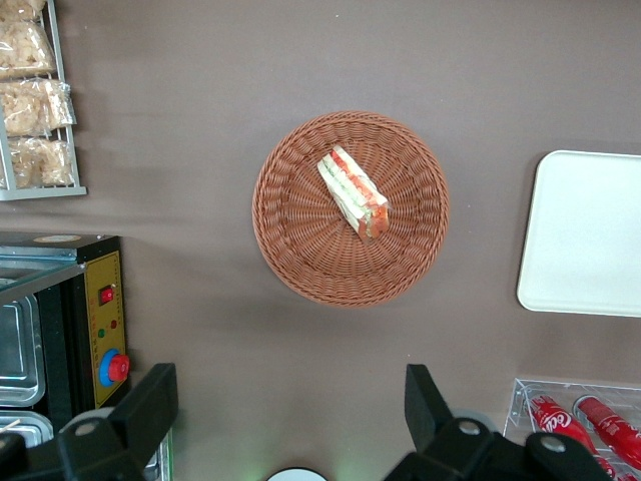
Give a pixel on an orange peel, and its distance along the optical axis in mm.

not in frame

Find a sandwich and give the pixel.

x=354, y=193

